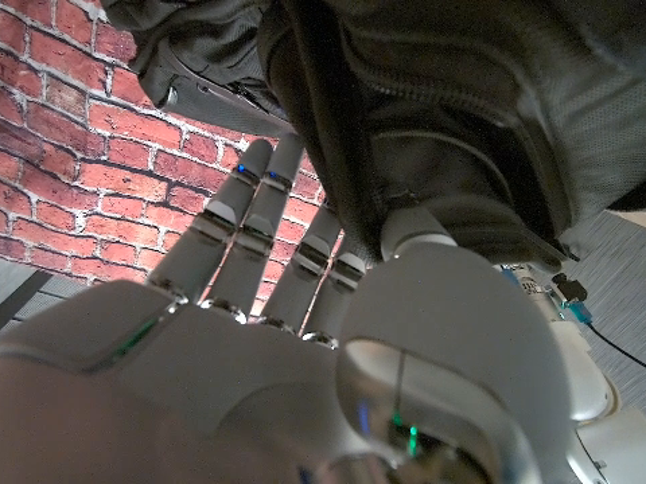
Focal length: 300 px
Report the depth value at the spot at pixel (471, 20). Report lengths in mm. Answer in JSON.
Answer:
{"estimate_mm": 73}
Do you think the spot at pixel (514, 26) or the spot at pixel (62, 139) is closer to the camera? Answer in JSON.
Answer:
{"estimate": "spot at pixel (514, 26)"}
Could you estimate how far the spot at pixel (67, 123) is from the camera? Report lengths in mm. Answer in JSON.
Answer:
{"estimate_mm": 657}
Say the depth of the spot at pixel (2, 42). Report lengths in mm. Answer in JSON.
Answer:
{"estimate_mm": 622}
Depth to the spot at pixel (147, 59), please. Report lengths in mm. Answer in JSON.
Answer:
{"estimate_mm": 269}
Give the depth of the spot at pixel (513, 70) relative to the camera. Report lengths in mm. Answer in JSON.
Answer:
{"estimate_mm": 78}
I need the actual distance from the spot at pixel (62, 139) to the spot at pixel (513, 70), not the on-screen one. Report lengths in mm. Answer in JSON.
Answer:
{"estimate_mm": 895}
